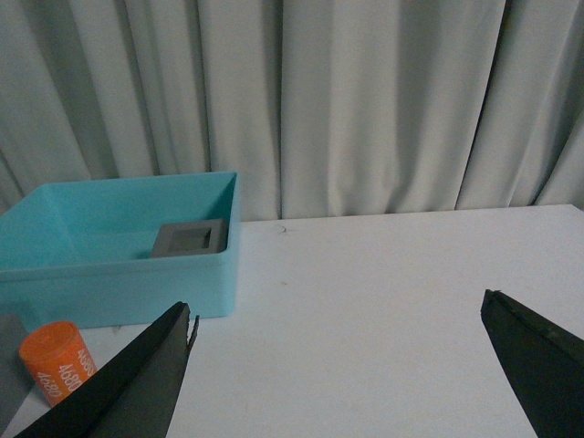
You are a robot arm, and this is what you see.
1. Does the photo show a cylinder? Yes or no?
Yes
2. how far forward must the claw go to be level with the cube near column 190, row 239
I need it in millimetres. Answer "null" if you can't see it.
328 millimeters
